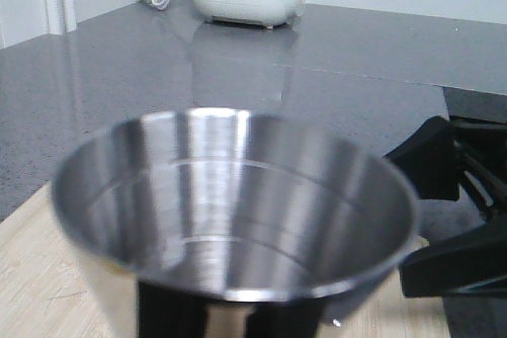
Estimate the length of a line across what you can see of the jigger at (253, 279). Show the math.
True size ≈ 4.6 cm
Edge pixels: (114, 334), (417, 217)
Apparent size = sqrt((417 - 114)^2 + (334 - 217)^2) = 325 px
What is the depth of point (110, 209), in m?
0.083
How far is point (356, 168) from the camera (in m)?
0.091
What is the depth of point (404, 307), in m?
0.279
